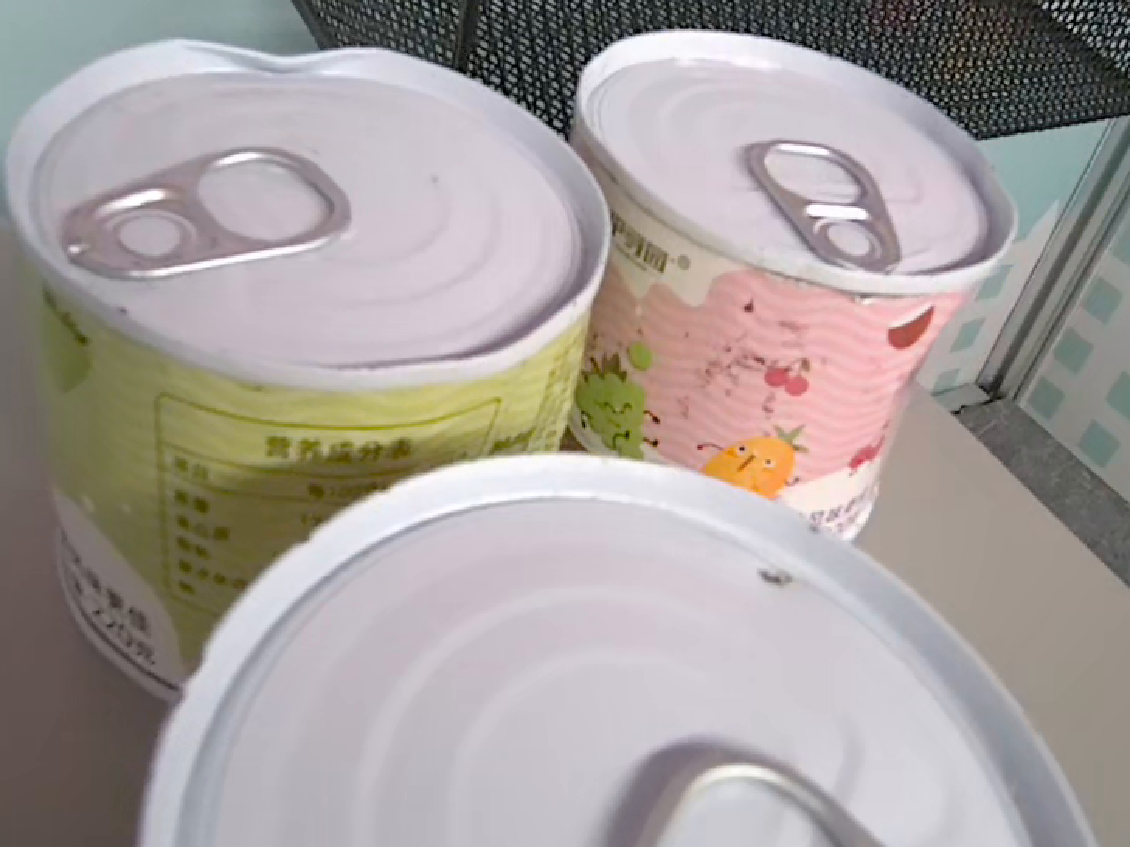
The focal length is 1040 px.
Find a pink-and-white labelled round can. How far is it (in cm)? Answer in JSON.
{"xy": [811, 208], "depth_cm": 16.1}
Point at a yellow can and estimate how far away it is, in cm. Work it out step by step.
Pixel: (314, 241)
Edge pixels: (42, 385), (589, 309)
Size in pixels = √((589 − 42)² + (385 − 309)²) = 552 px
Physical size ≈ 6.5 cm
Distance from the camera = focal length × physical size / size in pixels = 1040 × 6.5 / 552 = 12.2 cm
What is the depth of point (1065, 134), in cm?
77.3
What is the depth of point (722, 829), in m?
0.08
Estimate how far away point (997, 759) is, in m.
0.09
